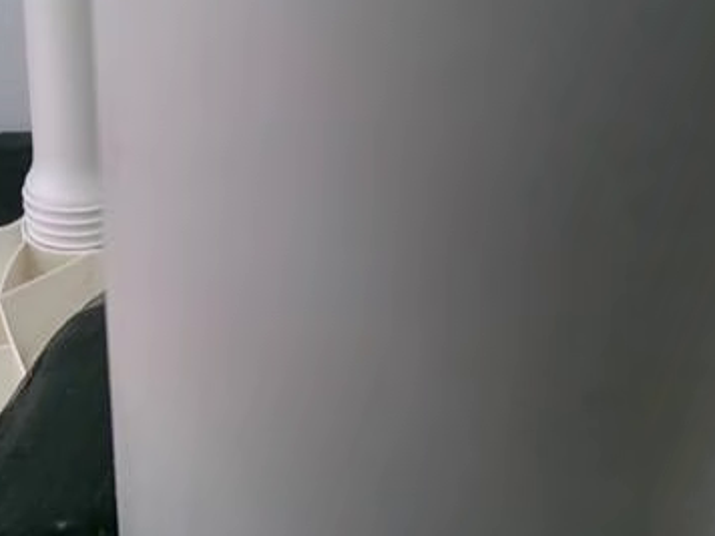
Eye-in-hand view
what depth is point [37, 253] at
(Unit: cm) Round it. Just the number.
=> 30
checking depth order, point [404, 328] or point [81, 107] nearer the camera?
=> point [404, 328]
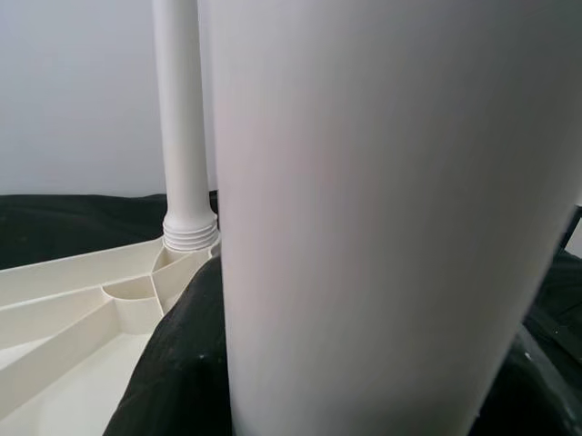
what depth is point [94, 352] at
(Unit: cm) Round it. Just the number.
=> 26
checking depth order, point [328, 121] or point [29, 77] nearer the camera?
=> point [328, 121]
